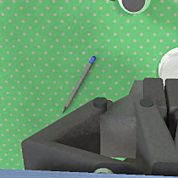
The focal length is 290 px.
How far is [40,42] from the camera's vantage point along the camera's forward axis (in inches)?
20.38

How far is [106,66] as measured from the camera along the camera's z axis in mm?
513

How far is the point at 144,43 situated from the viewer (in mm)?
482

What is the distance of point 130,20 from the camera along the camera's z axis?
18.51 inches

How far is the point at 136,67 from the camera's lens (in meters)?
0.50
